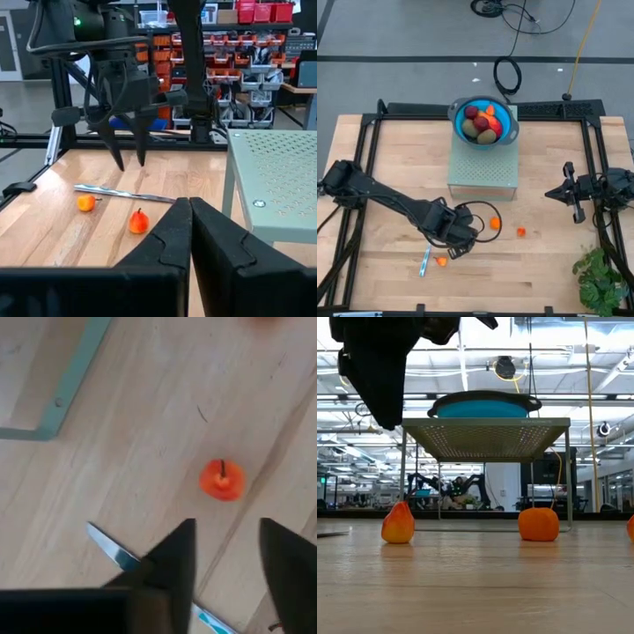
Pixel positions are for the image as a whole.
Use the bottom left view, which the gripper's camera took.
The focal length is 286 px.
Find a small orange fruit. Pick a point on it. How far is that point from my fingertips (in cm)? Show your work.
Where the fingertips would meet: at (226, 528), depth ~ 11.0 cm
Small orange fruit: at (223, 482), depth ~ 18.5 cm
Forward = object depth - fingertip depth = 18.5 - 11.0 = 7.5 cm
Right of the fingertips ~ 0.5 cm
Down from the fingertips ~ -1.7 cm
Total distance = sqrt(forward**2 + right**2 + down**2) = sqrt(7.5**2 + 0.5**2 + (-1.7)**2) = 7.7 cm
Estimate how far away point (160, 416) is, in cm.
21.1
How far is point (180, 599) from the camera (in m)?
0.071
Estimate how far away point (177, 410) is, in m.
0.210
